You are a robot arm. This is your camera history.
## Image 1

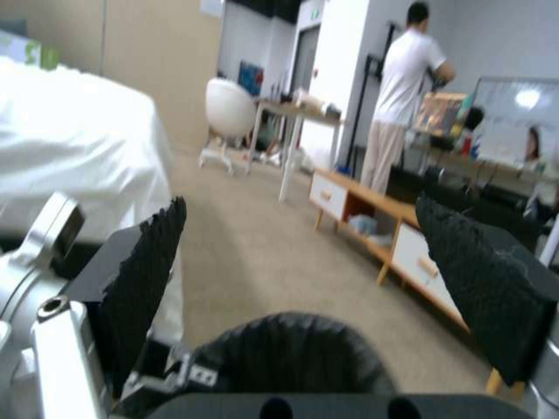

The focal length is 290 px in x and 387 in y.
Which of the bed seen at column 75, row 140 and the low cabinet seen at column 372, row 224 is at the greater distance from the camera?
the low cabinet

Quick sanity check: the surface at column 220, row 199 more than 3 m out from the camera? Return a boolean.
false

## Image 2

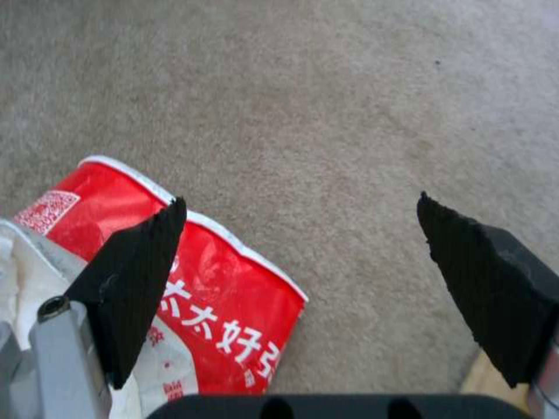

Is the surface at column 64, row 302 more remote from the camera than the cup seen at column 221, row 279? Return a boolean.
false

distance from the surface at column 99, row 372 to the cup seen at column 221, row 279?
0.10 m

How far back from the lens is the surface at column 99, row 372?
0.07 m

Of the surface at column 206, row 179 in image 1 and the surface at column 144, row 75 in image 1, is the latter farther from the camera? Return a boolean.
true

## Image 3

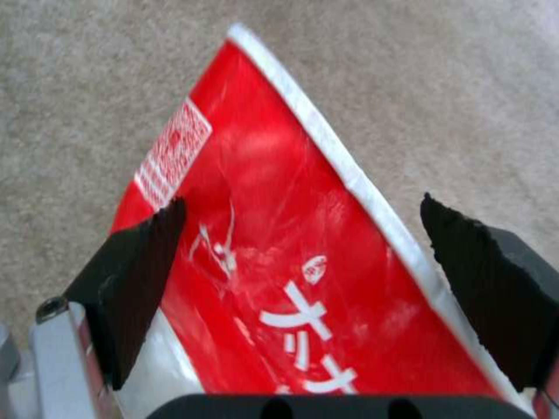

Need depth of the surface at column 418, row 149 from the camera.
0.26 m

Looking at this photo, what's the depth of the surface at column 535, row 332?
0.08 m

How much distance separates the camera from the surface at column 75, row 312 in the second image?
0.07 m

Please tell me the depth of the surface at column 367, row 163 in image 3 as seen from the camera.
0.23 m

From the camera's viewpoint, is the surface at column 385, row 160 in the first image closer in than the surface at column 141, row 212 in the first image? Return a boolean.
false

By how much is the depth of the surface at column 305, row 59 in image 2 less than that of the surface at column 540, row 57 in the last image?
0.14 m

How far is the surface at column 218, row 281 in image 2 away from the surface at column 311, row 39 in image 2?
0.25 m

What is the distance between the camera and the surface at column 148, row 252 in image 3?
0.09 m

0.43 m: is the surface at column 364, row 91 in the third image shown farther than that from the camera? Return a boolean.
false

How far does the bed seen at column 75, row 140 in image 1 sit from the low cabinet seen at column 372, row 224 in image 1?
1.76 m

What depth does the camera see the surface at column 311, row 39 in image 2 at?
0.33 m

